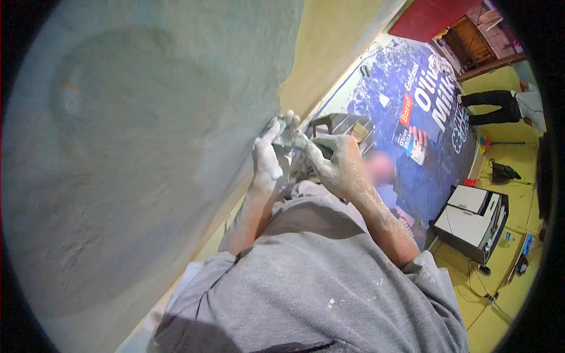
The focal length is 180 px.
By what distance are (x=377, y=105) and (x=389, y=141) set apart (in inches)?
13.44

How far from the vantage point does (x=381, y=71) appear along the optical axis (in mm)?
1274

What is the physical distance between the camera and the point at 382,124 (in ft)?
4.316

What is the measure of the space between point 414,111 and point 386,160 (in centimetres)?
65.3

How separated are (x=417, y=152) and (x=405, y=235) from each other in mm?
1621

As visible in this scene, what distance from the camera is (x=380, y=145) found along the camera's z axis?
4.379ft

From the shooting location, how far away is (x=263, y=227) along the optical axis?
35.6cm

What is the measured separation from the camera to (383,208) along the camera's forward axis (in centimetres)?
22.2

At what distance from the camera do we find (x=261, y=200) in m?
0.338

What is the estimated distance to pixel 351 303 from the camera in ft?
0.471

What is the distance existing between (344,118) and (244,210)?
31.57 inches

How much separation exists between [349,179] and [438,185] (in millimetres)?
2006

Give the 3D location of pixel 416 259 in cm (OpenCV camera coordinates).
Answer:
(23.2, 13.5, 20.8)

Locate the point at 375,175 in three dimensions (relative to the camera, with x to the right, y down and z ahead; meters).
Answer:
(0.841, -0.019, 1.360)

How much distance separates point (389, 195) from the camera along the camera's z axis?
51.36 inches

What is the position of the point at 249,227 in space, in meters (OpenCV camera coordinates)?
(-0.052, 0.098, 0.347)

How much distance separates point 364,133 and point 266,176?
78.5cm

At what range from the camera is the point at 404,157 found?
1334 mm
